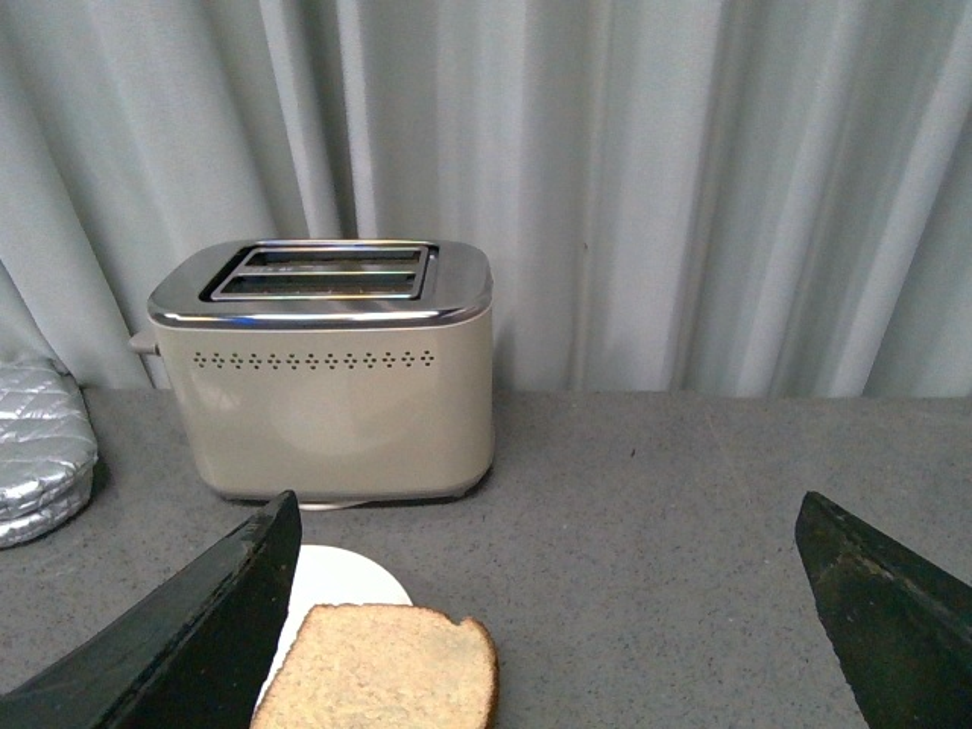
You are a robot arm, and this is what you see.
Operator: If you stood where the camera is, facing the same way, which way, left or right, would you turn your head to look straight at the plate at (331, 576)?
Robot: left
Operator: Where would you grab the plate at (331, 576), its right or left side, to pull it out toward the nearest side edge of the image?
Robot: left
